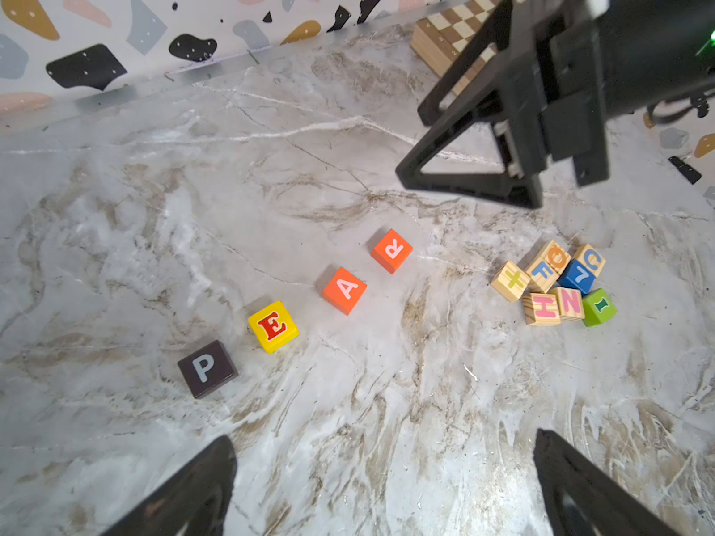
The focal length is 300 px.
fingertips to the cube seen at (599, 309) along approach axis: 21 centimetres.
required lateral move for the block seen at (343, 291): Left.
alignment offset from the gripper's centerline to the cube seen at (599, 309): Right 23 centimetres, down 8 centimetres.
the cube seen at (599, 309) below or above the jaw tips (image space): Above.
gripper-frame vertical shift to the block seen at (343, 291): Down 4 centimetres.
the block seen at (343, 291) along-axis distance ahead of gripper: 17 centimetres.
